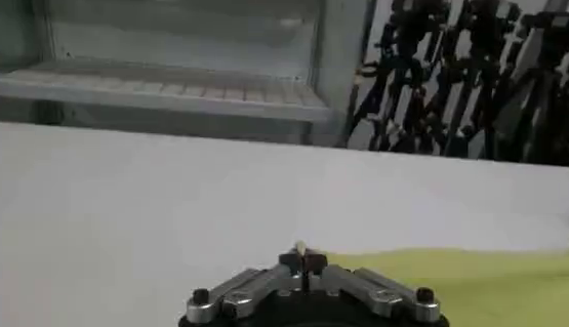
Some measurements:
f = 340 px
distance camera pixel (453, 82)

1.087 m.

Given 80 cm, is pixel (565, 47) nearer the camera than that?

No.

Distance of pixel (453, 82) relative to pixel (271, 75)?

0.623 m.

